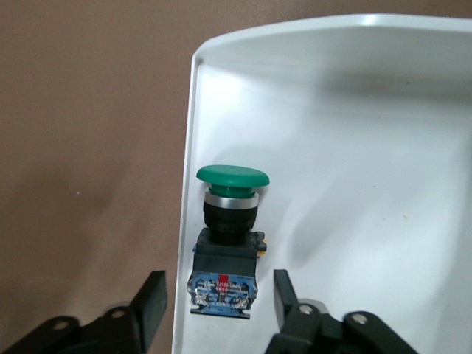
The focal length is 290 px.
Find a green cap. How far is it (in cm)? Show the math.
Location: (237, 182)
Edge pixels: (197, 178), (266, 185)
Size in the image = √((266 − 197)² + (185 − 178)²) = 69 px
True size ≈ 3.8 cm
Depth = focal length × true size / size in the image = 290 × 3.8 / 69 = 16.0 cm
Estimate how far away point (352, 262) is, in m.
0.193
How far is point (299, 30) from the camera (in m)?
0.116
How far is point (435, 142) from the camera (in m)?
0.181
